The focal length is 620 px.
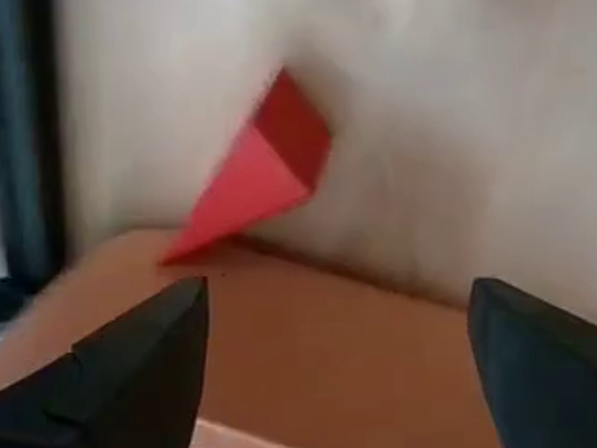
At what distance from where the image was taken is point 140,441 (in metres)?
0.070

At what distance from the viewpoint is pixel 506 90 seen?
0.155 m

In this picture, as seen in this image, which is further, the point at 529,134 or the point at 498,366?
the point at 529,134

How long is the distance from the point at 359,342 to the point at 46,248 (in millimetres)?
120

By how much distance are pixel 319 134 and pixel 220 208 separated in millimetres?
34

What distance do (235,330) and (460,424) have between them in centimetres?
6.4

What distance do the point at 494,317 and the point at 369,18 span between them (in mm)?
85

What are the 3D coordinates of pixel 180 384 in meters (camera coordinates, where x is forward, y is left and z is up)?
(0.083, 0.016, -0.021)

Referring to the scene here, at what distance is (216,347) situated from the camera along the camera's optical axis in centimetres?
16.6

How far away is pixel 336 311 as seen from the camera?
0.185m

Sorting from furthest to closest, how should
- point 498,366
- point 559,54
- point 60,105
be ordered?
point 60,105, point 559,54, point 498,366

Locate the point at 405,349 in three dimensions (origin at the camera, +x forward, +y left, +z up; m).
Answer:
(0.178, -0.030, -0.036)

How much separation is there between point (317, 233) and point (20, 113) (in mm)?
99

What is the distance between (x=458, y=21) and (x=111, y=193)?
129mm

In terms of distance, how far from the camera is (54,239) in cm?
22.4

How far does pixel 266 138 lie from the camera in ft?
0.484

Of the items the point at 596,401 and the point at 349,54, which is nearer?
the point at 596,401

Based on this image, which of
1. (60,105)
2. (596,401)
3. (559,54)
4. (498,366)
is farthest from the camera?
(60,105)

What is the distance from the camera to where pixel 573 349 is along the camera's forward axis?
77mm

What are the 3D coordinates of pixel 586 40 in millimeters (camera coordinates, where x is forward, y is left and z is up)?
(142, -67, 42)

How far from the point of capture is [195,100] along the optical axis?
0.587 feet

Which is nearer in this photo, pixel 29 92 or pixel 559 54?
pixel 559 54

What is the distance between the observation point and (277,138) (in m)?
0.152
